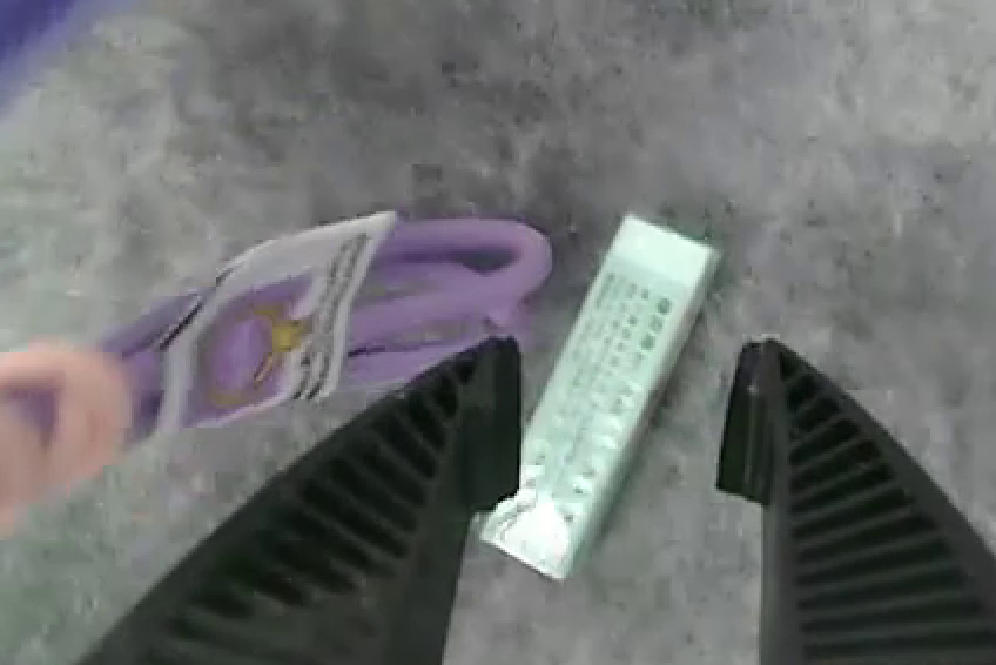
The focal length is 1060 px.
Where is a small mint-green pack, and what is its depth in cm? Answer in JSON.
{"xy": [607, 391], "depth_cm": 17.1}
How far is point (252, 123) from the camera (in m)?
0.207
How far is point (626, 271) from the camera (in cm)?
17.3
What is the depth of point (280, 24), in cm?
20.8
